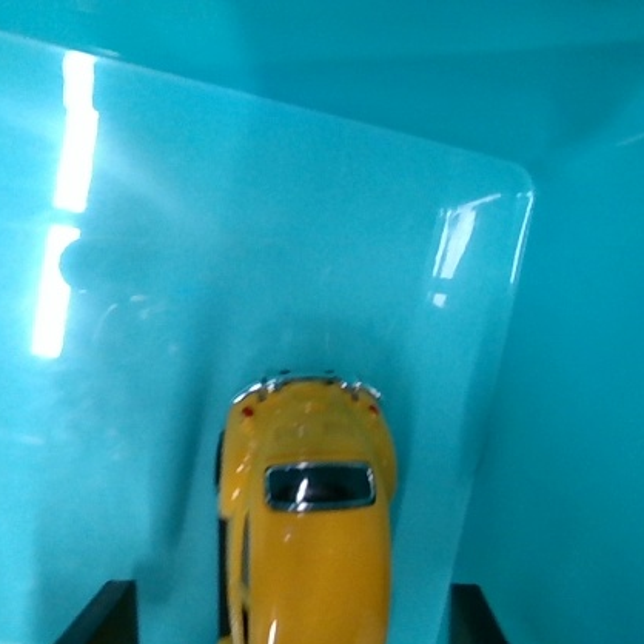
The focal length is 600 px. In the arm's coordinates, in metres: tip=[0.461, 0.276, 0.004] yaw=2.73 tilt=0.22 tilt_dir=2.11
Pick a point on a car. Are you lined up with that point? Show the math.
Car: at (305, 556)
Where the gripper would land: (295, 602)
Error right in the image ≈ -0.002 m
Error up in the image ≈ 0.031 m
Image right, in the arm's axes = (cos(yaw), sin(yaw)) = (cos(2.73), sin(2.73)) = (-0.916, 0.400)
Image up, in the arm's axes = (-sin(yaw), cos(yaw)) = (-0.400, -0.916)
Move = error right × image right + error up × image up = -0.002 × (-0.916, 0.400) + 0.031 × (-0.400, -0.916) = (-0.011, -0.029) m
Goal = tip + move = (0.461, 0.276) + (-0.011, -0.029) = (0.450, 0.247) m
Distance to move = √((-0.011)² + (-0.029)²) = 0.031 m
Lined up (within 0.02 m)? 0.031 ≥ 0.02, so no
